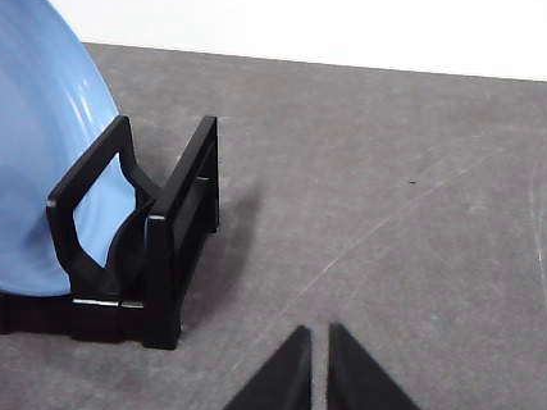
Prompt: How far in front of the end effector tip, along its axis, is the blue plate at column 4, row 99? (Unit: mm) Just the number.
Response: 225

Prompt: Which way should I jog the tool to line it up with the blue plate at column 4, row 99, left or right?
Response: left

